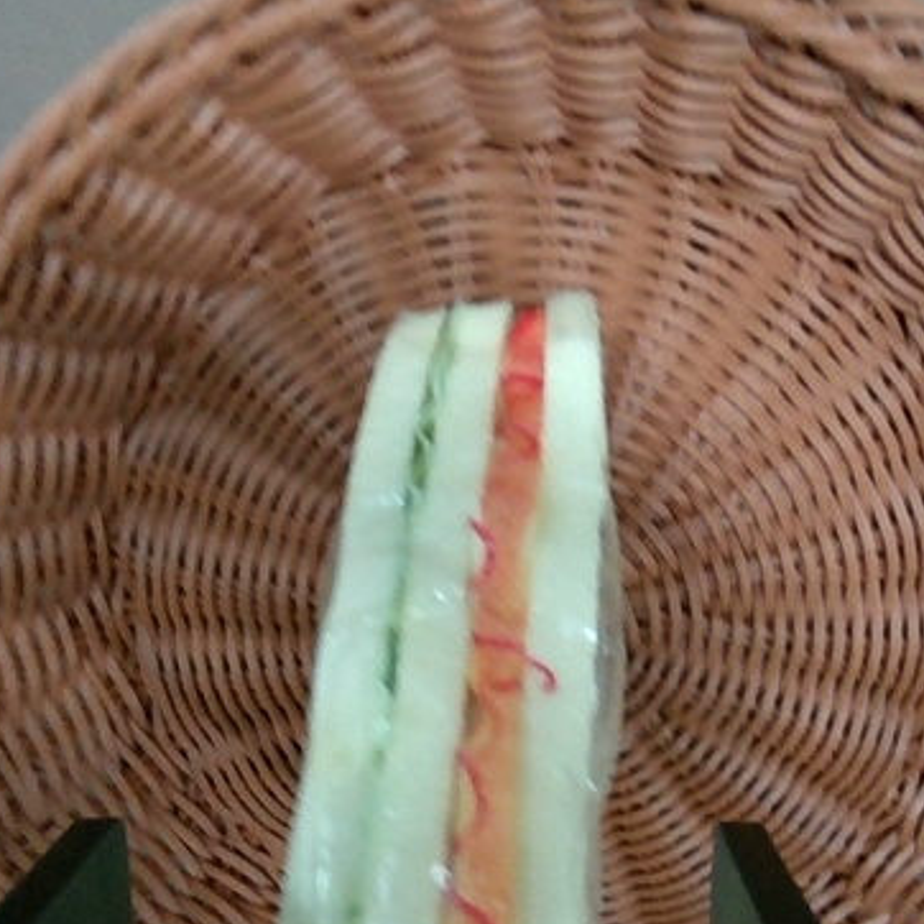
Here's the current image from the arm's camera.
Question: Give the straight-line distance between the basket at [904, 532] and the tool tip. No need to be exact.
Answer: 14 cm

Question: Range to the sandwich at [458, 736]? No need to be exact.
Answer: 17 cm

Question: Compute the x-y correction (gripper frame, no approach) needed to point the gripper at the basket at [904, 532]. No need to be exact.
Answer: right 11 cm, up 4 cm

